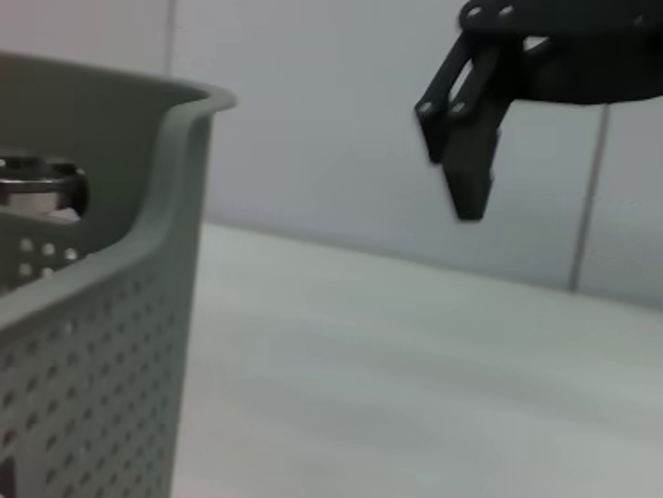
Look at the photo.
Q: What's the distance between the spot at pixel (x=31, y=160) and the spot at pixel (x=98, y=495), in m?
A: About 0.300 metres.
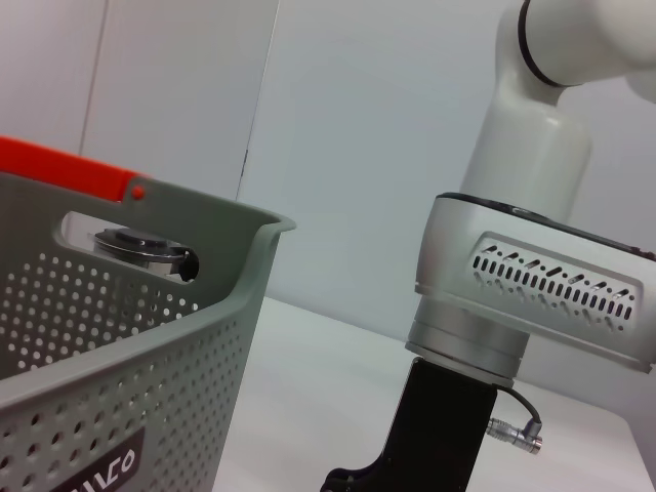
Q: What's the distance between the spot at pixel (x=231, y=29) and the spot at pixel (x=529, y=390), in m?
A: About 0.659 metres.
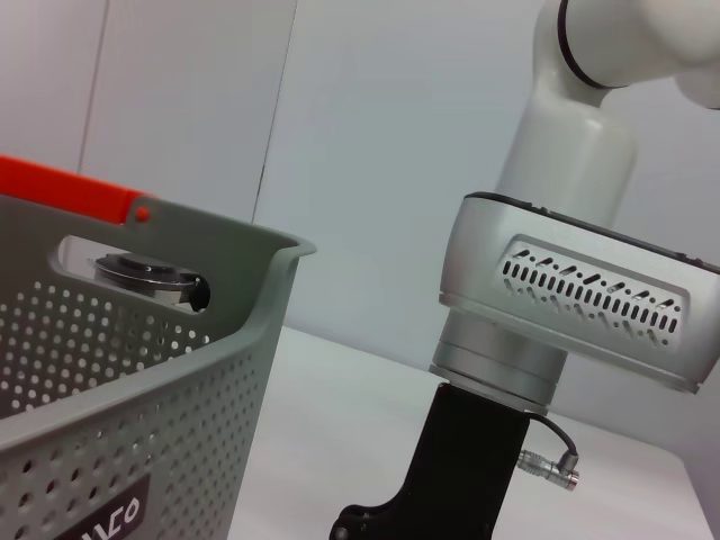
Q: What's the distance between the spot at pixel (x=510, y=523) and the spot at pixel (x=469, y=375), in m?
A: About 0.253 metres.
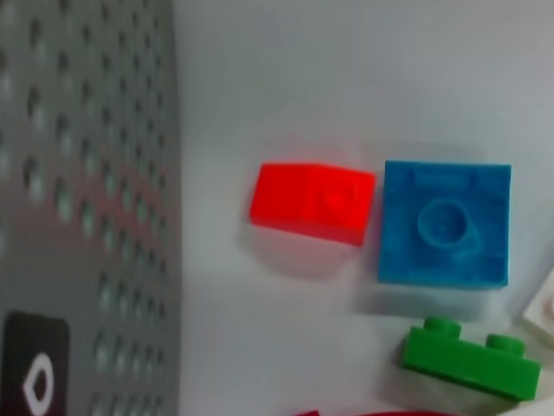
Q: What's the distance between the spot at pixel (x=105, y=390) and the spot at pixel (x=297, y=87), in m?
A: About 0.120 metres.
